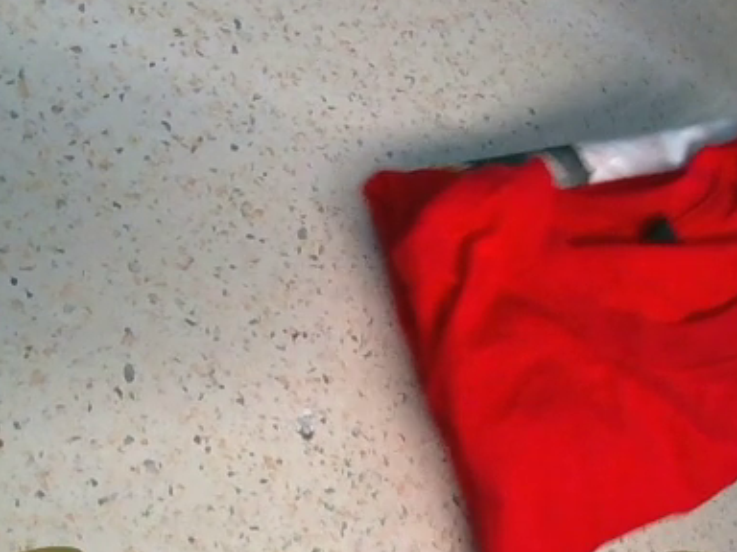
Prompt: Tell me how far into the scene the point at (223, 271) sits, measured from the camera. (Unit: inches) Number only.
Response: 9.9

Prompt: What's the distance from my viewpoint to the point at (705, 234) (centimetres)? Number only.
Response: 32.9

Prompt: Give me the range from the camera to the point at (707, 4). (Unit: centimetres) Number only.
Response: 57.2

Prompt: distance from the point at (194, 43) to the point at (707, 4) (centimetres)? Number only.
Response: 45.4

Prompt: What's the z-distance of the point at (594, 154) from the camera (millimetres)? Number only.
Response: 327

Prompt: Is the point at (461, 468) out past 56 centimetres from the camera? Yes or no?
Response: no

